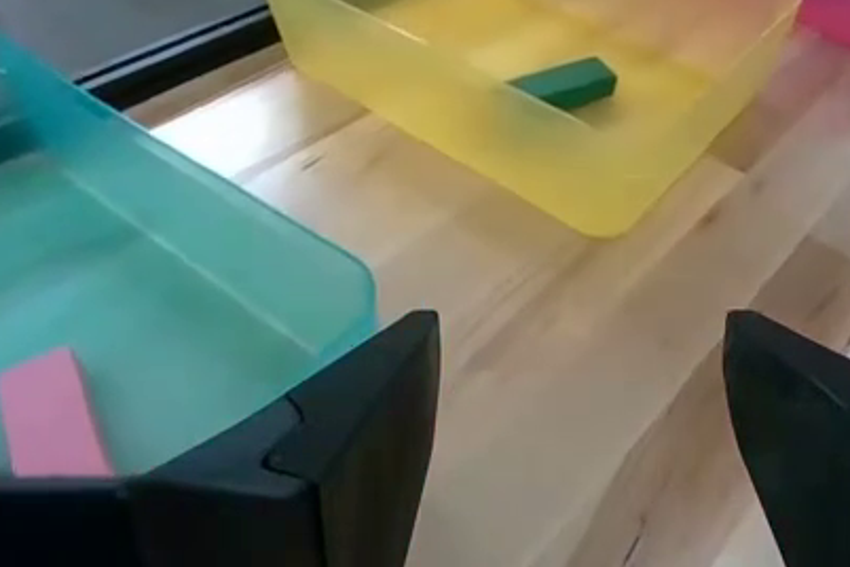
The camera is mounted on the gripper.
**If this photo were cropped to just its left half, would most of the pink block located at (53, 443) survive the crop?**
yes

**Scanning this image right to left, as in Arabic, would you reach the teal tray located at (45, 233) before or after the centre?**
after

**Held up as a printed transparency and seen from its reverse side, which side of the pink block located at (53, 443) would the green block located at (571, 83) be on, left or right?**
left

